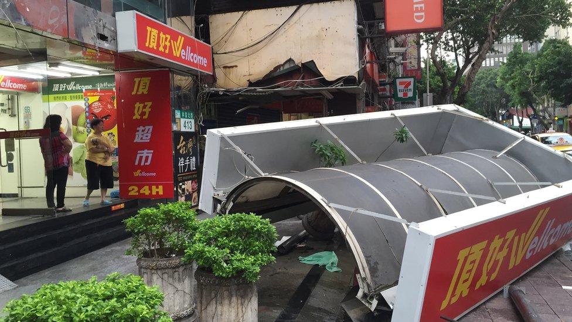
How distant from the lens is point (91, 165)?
859 centimetres

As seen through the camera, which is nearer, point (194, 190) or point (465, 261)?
point (465, 261)

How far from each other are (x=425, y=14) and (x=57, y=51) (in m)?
9.19

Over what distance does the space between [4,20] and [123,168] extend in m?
4.31

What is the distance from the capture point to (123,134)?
9359 millimetres

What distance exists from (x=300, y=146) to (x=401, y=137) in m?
2.09

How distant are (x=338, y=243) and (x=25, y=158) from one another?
226 inches

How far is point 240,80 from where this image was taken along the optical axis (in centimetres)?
1217

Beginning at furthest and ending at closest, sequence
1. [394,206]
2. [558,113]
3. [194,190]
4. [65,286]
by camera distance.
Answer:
[558,113] > [194,190] > [394,206] > [65,286]

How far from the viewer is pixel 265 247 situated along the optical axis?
4.09 metres

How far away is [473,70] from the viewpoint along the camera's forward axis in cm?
1953

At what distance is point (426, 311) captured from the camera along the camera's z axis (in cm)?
362

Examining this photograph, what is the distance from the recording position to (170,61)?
27.8 ft

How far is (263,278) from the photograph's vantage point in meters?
6.32

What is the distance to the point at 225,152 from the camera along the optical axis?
19.1 ft

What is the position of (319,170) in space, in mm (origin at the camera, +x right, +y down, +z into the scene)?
(434, 128, 5461)

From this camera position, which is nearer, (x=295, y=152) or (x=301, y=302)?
(x=301, y=302)

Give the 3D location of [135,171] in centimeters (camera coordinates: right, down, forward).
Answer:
(-328, 23, 924)

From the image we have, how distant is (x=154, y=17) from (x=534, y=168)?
8443 mm

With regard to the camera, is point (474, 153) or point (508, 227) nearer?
point (508, 227)

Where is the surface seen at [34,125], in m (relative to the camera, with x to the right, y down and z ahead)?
(-4.16, -0.59, 7.01)

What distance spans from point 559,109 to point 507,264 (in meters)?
57.8

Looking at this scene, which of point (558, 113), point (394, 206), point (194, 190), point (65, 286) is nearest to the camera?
point (65, 286)
